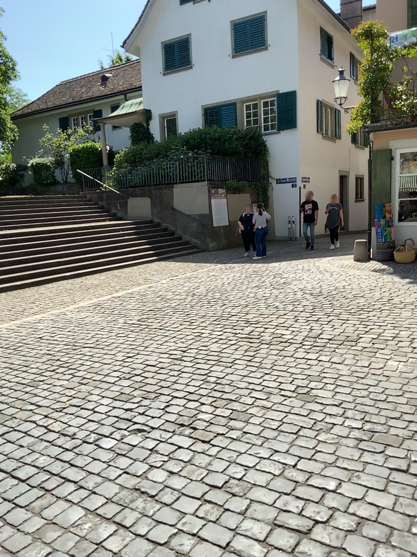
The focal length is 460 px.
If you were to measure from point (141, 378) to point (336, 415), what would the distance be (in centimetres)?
179

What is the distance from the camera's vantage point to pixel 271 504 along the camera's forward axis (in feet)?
7.95

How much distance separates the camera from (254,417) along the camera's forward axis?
3393 mm

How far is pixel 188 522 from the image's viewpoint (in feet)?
7.70

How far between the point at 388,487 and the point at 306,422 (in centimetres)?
83

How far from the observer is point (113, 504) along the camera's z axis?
2.55 metres

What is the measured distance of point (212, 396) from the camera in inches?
148

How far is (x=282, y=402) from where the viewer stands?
358cm

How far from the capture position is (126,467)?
2871 mm

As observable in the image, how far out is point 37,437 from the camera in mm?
3305

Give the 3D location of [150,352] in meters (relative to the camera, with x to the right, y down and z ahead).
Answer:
(-0.64, 0.81, 4.93)

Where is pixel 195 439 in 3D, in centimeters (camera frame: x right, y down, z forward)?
(-9, 111, 315)

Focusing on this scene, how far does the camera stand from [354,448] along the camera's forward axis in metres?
2.88

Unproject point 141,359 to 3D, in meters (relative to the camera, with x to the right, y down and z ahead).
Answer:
(-0.70, 0.84, 4.75)

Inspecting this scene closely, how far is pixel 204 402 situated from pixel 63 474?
3.92 ft
